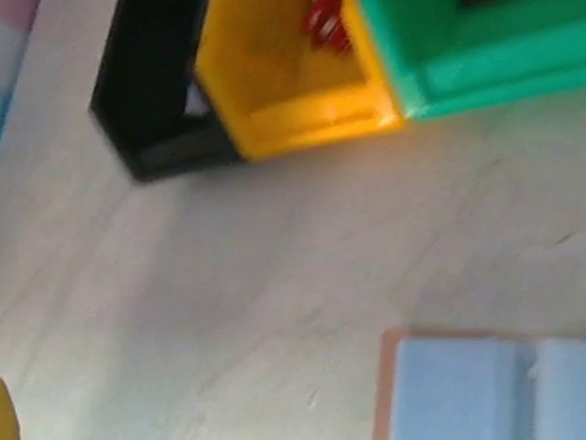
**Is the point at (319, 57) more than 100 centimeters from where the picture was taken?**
No

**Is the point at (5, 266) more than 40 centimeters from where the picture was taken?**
Yes

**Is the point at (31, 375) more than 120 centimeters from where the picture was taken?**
No

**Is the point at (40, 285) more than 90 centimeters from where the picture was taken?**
No

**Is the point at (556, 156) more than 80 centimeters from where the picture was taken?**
No

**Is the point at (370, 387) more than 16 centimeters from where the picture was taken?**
Yes

